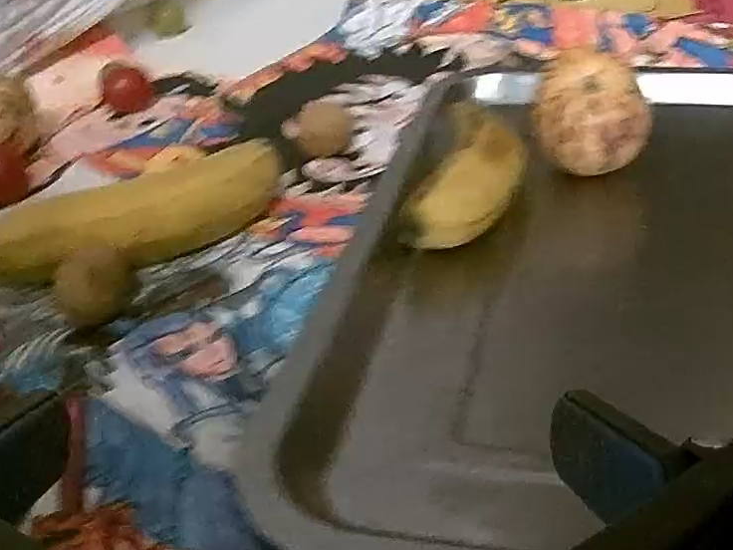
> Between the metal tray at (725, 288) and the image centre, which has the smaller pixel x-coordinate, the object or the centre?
the centre
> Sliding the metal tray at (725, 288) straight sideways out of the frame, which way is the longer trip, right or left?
left
